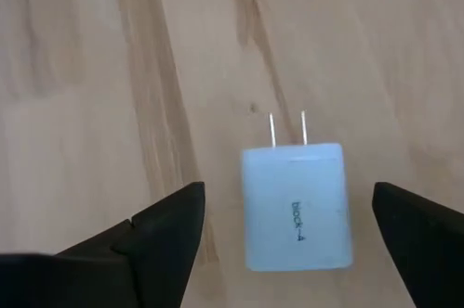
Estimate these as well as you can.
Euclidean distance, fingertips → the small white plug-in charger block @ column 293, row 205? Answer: 6 millimetres
